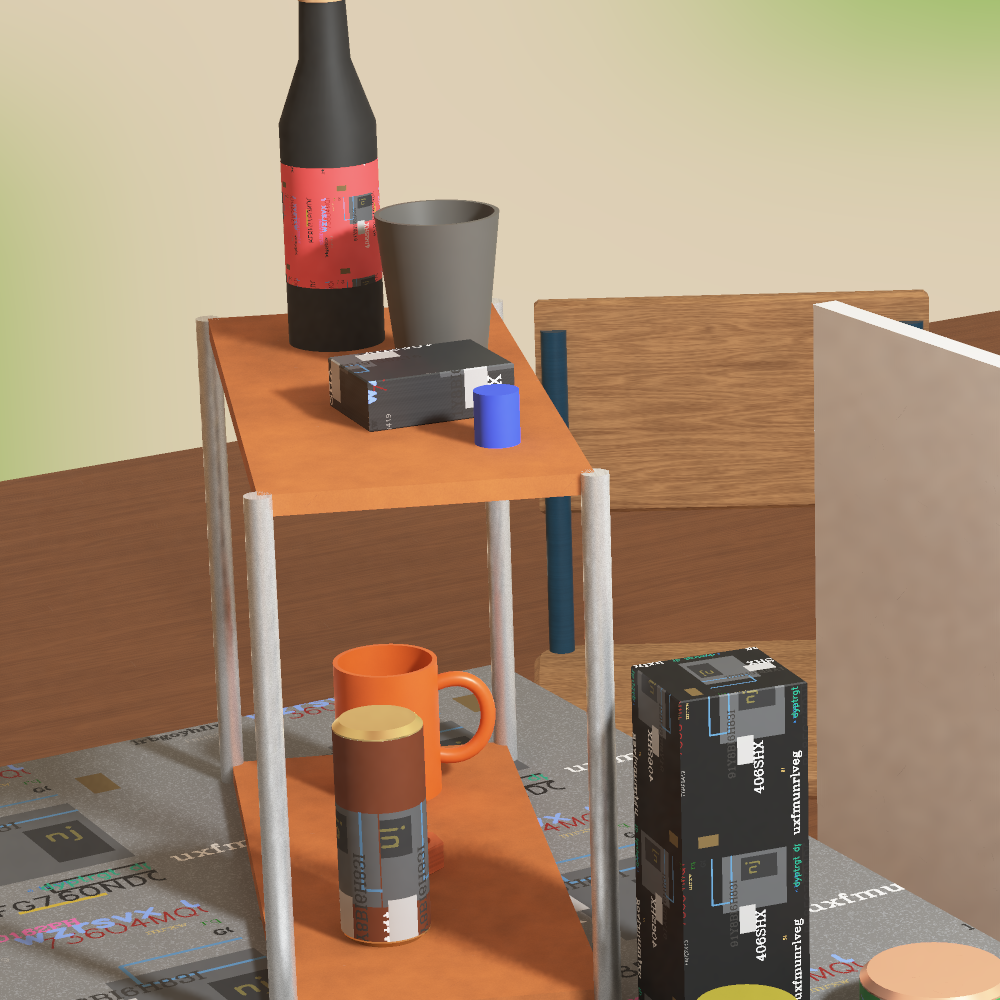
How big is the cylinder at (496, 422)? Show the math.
True size ≈ 3.6 cm
Endpoints: (495, 384), (497, 448)
Size in pixels = √((497 − 495)² + (448 − 384)²) = 64 px
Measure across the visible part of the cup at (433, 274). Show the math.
True size ≈ 6.5 cm
Endpoints: (383, 274), (493, 274)
Size in pixels = 493 − 383 = 110 px
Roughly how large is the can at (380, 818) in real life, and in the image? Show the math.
True size ≈ 14.0 cm
Endpoints: (376, 705), (386, 946)
Size in pixels = √((386 − 376)² + (946 − 705)²) = 241 px
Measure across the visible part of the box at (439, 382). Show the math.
True size ≈ 10.9 cm
Endpoints: (330, 397), (513, 373)
Size in pixels = √((513 − 330)² + (397 − 373)²) = 185 px
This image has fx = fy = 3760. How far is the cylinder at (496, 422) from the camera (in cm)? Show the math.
Depth = focal length × true size / size in pixels = 3760 × 3.6 / 64 = 211.5 cm
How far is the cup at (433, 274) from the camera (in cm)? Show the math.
Depth = focal length × true size / size in pixels = 3760 × 6.5 / 110 = 222.2 cm
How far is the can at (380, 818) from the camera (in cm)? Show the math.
Depth = focal length × true size / size in pixels = 3760 × 14.0 / 241 = 218.4 cm
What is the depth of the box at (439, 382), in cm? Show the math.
Depth = focal length × true size / size in pixels = 3760 × 10.9 / 185 = 221.5 cm
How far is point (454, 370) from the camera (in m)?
2.147
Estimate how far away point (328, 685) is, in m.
5.429
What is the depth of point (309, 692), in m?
5.402
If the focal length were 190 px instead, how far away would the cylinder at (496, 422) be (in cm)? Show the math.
Depth = focal length × true size / size in pixels = 190 × 3.6 / 64 = 10.7 cm
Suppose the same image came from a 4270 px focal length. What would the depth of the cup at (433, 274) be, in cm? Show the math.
Depth = focal length × true size / size in pixels = 4270 × 6.5 / 110 = 252.3 cm
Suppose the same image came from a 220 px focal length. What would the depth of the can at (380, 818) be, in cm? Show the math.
Depth = focal length × true size / size in pixels = 220 × 14.0 / 241 = 12.8 cm
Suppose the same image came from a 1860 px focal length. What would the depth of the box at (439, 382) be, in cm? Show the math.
Depth = focal length × true size / size in pixels = 1860 × 10.9 / 185 = 109.6 cm
